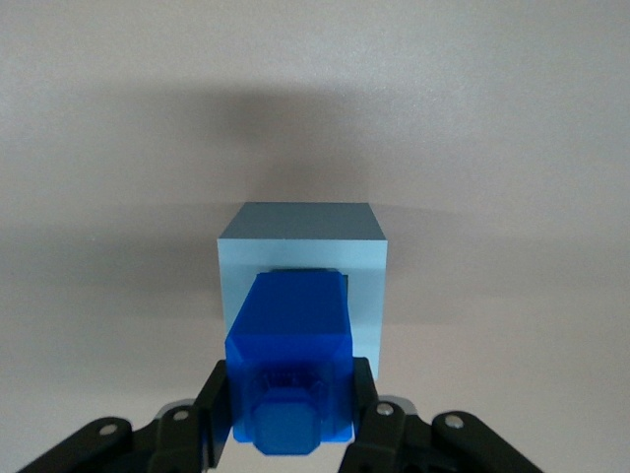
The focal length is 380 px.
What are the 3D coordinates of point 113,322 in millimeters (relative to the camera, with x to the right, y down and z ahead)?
(-168, 70, 308)

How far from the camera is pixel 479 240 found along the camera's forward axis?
28.8 centimetres

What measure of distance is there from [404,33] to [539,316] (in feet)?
0.795

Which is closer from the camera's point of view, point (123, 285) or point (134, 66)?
point (134, 66)

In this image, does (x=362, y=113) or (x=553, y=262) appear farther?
(x=553, y=262)

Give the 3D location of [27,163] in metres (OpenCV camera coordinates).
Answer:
(-0.209, -0.053, 0.269)

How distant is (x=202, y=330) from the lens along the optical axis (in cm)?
31.1

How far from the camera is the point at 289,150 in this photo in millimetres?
267

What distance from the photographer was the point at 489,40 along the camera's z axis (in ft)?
0.809

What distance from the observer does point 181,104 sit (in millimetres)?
257

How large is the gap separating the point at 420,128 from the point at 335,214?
0.282 ft

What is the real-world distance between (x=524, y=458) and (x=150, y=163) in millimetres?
269

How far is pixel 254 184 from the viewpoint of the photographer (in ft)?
0.899

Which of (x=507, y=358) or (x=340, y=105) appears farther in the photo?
(x=507, y=358)

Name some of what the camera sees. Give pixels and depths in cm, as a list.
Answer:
- light-gray plastic cube (301,244): 20.5 cm
- bright-blue plastic block (291,360): 13.5 cm

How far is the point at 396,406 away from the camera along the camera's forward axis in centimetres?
10.5

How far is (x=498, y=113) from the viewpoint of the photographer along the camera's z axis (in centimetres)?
26.0

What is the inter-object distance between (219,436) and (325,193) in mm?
187
